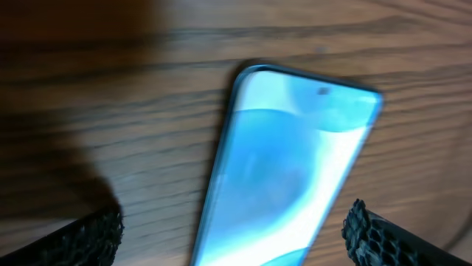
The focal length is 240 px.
Per the wrist feed, pointing the jaws at the phone at pixel (302, 115) needs a move up.
Compared with the jaws, the phone at pixel (302, 115) is off to the right.
